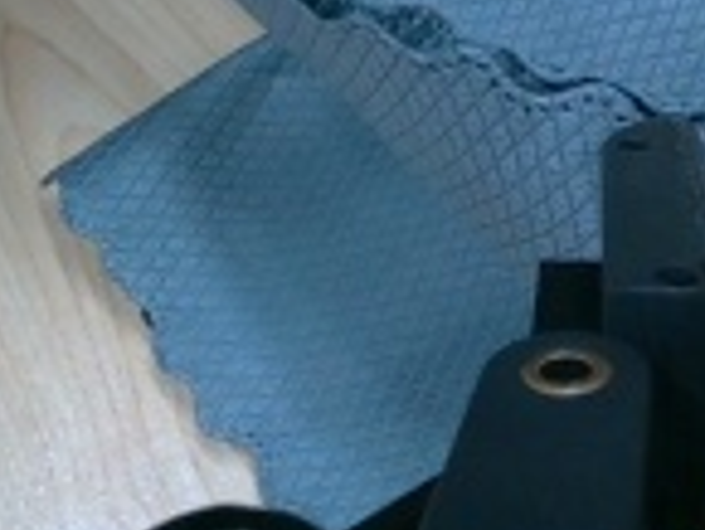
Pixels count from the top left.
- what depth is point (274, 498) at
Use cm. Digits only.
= 15.5
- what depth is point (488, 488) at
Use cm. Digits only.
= 5.8
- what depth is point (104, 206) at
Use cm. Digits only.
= 18.6
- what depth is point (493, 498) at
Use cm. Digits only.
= 5.8
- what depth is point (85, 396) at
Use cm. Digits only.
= 17.7
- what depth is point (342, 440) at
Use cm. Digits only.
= 16.1
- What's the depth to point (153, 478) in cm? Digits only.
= 16.8
